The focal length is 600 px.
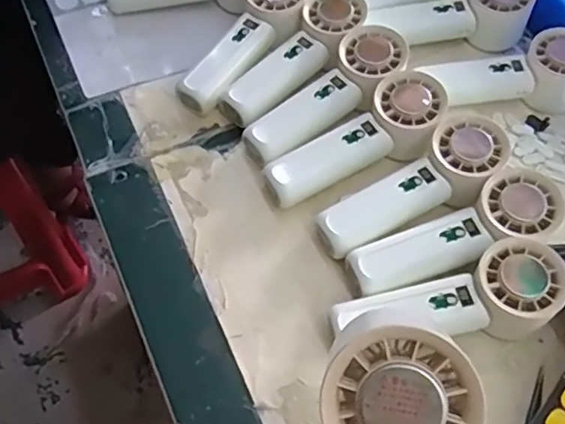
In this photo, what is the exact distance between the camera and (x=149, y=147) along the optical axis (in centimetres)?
50.7

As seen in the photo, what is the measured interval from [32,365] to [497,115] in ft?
3.17

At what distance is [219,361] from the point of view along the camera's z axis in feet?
1.34

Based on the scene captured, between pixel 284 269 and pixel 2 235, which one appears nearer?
pixel 284 269

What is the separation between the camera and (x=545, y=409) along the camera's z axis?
0.37 m

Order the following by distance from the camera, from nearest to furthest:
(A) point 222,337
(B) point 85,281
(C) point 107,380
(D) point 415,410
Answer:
(D) point 415,410
(A) point 222,337
(C) point 107,380
(B) point 85,281

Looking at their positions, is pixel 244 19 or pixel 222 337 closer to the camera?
pixel 222 337

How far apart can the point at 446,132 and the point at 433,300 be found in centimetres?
13.9

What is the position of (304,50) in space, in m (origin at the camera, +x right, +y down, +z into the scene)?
(0.019, -0.144, 0.532)

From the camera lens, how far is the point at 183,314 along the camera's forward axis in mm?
424

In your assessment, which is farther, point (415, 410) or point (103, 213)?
point (103, 213)

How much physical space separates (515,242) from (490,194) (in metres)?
0.04

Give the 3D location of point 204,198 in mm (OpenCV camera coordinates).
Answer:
(-62, -11, 479)

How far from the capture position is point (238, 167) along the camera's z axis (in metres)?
0.50

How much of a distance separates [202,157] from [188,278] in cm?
11.2

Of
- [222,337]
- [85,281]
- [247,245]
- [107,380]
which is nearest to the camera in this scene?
[222,337]

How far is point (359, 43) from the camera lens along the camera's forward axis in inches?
20.34

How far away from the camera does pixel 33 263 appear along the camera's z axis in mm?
1100

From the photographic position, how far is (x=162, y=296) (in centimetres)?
43.0

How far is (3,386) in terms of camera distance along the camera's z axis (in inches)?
43.96

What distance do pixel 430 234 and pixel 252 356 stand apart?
0.15m

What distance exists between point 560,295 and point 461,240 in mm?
73

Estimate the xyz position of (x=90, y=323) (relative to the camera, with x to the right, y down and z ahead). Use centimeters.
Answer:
(-37.9, 22.0, 118.2)
